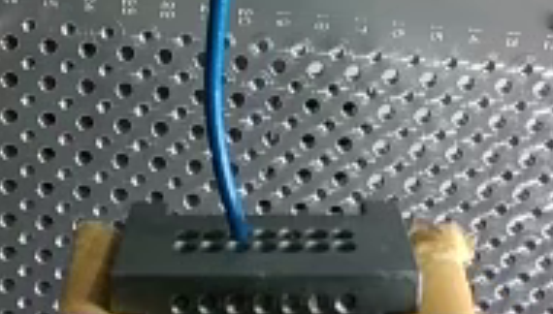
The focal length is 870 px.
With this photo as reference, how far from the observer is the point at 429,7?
1.482ft

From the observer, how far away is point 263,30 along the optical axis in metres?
0.453

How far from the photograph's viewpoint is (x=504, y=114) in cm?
47.3

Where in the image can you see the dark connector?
[263, 242]

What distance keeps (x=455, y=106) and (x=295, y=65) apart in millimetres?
89

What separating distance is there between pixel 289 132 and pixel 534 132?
132mm

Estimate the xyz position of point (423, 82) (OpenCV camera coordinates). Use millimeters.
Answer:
(78, -40, 467)

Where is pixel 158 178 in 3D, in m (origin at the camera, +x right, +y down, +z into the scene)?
(-0.065, 0.012, 0.478)

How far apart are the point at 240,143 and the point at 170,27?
7.3 centimetres

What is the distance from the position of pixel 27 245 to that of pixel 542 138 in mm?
290

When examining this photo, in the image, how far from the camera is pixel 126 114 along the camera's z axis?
1.528 feet

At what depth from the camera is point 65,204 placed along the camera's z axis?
1.589 feet

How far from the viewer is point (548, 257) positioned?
503 mm

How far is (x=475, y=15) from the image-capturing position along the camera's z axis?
45.4 centimetres

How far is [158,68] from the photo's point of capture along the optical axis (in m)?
0.458

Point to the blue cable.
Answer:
(219, 13)
